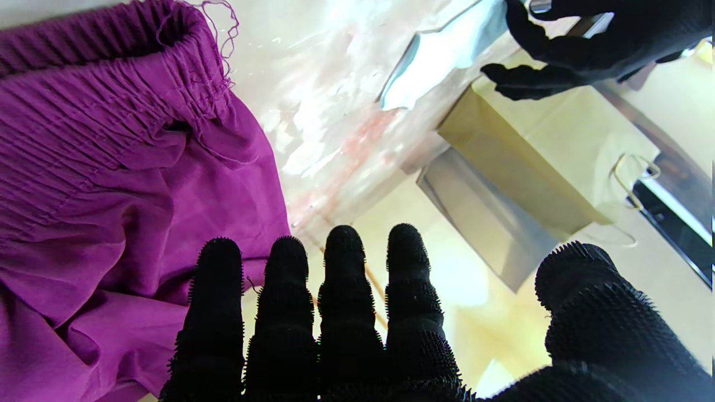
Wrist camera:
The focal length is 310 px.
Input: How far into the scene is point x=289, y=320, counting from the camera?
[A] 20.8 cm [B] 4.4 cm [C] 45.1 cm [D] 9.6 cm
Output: D
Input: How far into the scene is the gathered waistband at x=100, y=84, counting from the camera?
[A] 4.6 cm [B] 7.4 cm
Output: B
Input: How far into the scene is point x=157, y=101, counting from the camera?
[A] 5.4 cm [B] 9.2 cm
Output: B
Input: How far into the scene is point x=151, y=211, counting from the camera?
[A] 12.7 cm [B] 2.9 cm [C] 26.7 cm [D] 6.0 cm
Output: A
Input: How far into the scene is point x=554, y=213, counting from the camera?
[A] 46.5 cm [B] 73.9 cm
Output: A
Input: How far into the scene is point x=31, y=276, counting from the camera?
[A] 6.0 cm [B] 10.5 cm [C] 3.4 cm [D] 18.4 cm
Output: B
